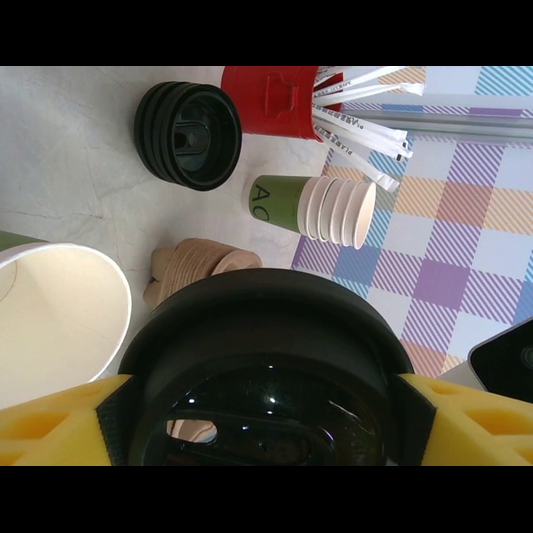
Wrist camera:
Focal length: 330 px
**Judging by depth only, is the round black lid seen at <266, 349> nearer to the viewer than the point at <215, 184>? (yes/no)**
Yes

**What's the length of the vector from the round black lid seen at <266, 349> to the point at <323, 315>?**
Best guess: 2.2 centimeters.

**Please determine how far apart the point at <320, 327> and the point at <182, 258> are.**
About 24.1 centimeters, straight-line.

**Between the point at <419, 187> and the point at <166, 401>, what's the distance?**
Estimated: 77.1 centimeters.

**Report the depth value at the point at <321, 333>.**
It's roughly 8.3 centimeters from the lens.

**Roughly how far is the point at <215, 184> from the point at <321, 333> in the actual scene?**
About 26.2 centimeters apart.

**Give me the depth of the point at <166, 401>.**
Estimated at 7.7 centimeters.

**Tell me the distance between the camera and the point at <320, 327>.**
Somewhere near 8.4 centimeters.

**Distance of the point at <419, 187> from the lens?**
72.0 centimeters from the camera.

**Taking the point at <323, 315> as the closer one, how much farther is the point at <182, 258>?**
21.8 centimeters farther.

